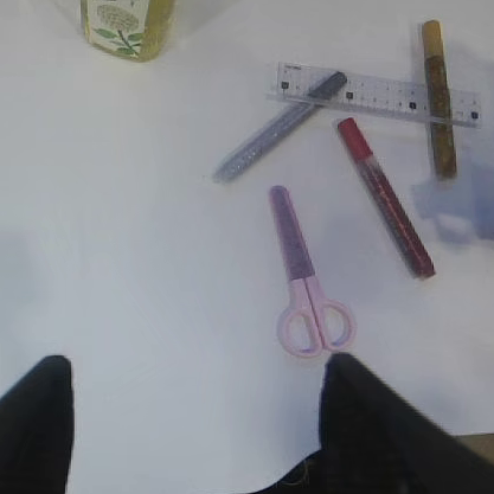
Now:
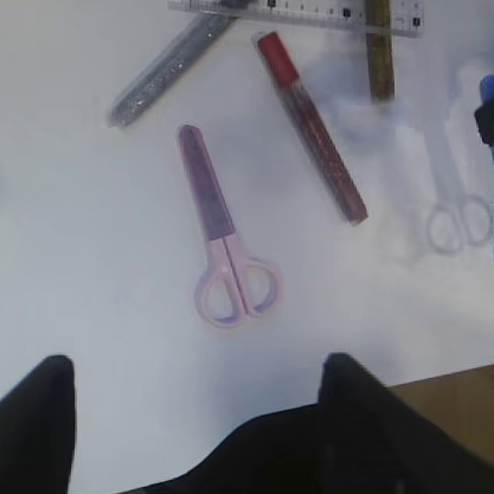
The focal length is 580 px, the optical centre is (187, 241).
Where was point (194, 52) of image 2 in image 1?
[285, 130]
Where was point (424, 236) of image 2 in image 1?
[490, 297]
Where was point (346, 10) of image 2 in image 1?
[412, 103]
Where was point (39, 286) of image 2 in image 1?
[148, 304]
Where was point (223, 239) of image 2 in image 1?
[304, 280]
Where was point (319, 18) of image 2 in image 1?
[389, 109]
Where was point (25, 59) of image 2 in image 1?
[154, 130]
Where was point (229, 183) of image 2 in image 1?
[310, 235]
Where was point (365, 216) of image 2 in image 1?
[432, 273]
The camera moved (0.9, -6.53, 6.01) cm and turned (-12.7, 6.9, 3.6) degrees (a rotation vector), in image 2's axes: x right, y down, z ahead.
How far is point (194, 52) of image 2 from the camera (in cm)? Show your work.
Same point in image 1: (285, 130)
Lens distortion: small
Without the rotation = (285, 130) rotated by (12.7, -6.9, -3.6) degrees = (207, -13)
Disparity in y = -13 - 52 = -65 px
Pixels from centre = -13 - 241 = -254 px
Depth = (focal length × move down - pixels from centre × move ahead) / disparity = (580 × (-6.53) - (-254) × 6.01) / (-65) = (-3787.4 - (-1526.54)) / (-65) = -2260.86 / (-65) = 34.8 cm
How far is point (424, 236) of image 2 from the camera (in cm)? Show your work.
Same point in image 1: (490, 297)
Lens distortion: small
Without the rotation = (490, 297) rotated by (12.7, -6.9, -3.6) degrees = (406, 152)
Disparity in y = 152 - 236 = -84 px
Pixels from centre = 152 - 241 = -89 px
Depth = (focal length × move down - pixels from centre × move ahead) / disparity = (580 × (-6.53) - (-89) × 6.01) / (-84) = (-3787.4 - (-534.89)) / (-84) = -3252.51 / (-84) = 38.7 cm
